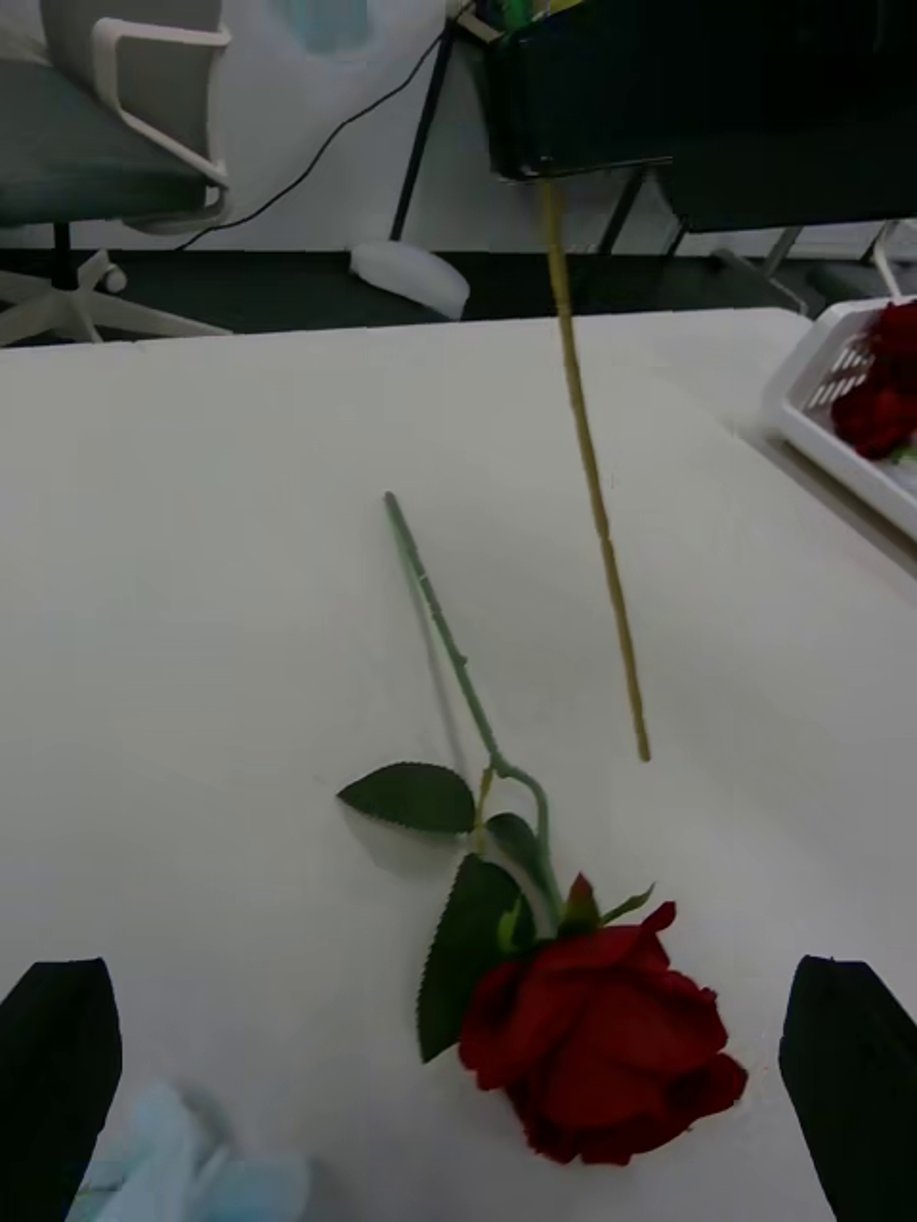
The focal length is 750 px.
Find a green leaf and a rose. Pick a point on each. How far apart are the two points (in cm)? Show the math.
Green leaf: pixel (405, 795), depth ≈ 30.7 cm
Rose: pixel (602, 1045), depth ≈ 21.5 cm
Gap across the image ≈ 8.0 cm
Depth gap = 30.7 − 21.5 = 9.2 cm
Distance = √(gap across the image² + depth gap²) = √(8.0² + 9.2²) = 12.2 cm
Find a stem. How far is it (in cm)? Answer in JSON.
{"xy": [400, 524], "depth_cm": 43.8}
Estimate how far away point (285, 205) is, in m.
2.077
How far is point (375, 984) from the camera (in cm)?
26.9
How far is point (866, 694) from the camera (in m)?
0.482
